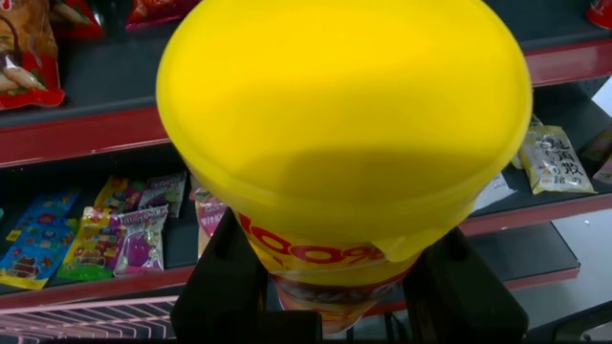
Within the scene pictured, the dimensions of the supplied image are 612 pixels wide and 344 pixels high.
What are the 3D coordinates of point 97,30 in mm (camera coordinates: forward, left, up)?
(433, 292, 206)

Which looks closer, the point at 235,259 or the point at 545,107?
the point at 235,259

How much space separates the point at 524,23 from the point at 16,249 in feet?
3.51

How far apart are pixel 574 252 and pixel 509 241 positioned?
0.889ft

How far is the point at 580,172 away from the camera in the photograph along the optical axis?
719mm

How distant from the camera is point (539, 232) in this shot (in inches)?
41.98

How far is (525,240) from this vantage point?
105.8 centimetres

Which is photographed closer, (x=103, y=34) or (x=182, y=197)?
(x=103, y=34)

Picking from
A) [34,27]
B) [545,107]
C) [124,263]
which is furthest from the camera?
[545,107]

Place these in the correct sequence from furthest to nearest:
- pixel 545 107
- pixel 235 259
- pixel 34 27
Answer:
1. pixel 545 107
2. pixel 34 27
3. pixel 235 259

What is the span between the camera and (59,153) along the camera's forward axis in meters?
0.34

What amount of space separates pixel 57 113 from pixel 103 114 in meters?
0.05

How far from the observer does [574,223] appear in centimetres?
116.8

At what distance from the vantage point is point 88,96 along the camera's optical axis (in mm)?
341

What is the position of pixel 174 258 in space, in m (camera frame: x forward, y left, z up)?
(0.670, 0.281, -0.176)

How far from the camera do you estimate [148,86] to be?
1.126ft

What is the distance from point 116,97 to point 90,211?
543mm

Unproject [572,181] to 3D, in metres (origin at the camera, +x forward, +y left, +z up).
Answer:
(0.706, -0.610, -0.009)

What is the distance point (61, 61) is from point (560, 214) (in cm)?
98.5

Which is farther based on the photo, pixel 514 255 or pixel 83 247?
pixel 514 255

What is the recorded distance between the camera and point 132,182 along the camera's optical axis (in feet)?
2.61

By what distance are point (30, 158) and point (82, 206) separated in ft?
1.70

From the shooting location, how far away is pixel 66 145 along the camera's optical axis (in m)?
0.33
